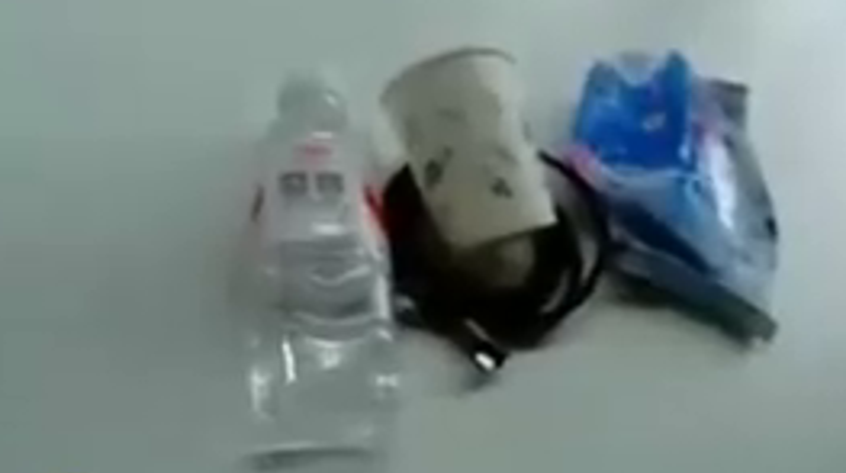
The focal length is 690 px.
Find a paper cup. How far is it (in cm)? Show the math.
Location: (455, 104)
Endpoints: (440, 54), (494, 243)
Span in pixels = √((494 − 440)² + (243 − 54)²) = 197 px
Real span ≈ 8.4 cm
Depth = focal length × real span / span in pixels = 690 × 8.4 / 197 = 29.4 cm
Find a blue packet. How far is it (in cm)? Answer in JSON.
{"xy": [664, 146], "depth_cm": 37.8}
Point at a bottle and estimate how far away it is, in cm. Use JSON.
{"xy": [326, 368], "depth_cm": 26.8}
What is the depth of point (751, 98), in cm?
54.4
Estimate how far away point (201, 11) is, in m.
0.403
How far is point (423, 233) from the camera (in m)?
0.320
